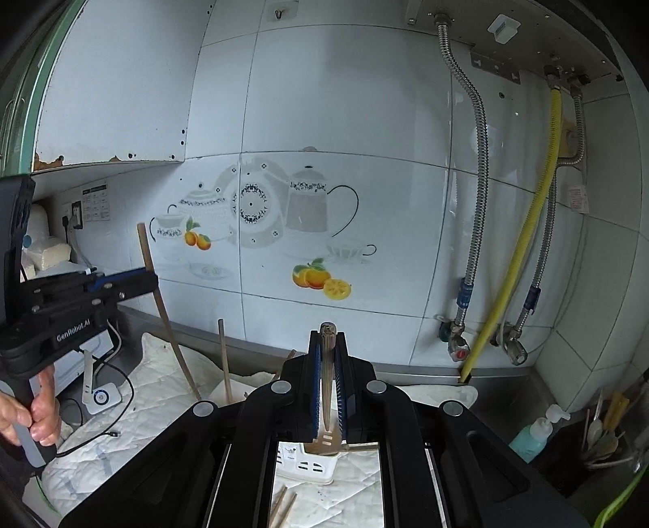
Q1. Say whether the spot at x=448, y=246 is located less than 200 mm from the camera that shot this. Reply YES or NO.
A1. NO

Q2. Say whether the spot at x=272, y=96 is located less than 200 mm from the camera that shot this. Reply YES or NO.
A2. NO

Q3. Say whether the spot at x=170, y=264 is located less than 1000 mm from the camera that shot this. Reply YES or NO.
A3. YES

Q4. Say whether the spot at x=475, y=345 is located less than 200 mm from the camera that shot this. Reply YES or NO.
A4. NO

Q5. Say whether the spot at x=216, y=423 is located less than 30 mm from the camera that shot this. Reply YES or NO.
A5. NO

